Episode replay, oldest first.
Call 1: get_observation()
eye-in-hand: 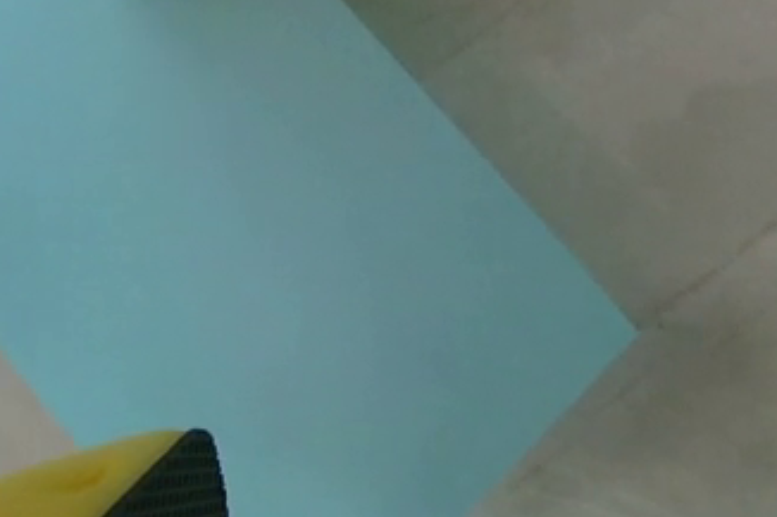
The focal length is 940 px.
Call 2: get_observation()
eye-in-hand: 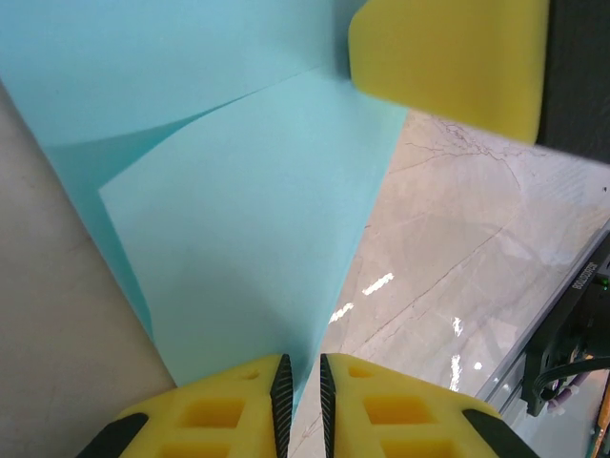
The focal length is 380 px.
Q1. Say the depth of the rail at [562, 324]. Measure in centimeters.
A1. Around 25.5 cm

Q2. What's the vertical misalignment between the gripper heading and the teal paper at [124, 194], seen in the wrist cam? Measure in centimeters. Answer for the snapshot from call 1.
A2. 1.1 cm up

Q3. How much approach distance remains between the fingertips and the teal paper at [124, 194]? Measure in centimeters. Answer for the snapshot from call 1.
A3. Around 3.8 cm

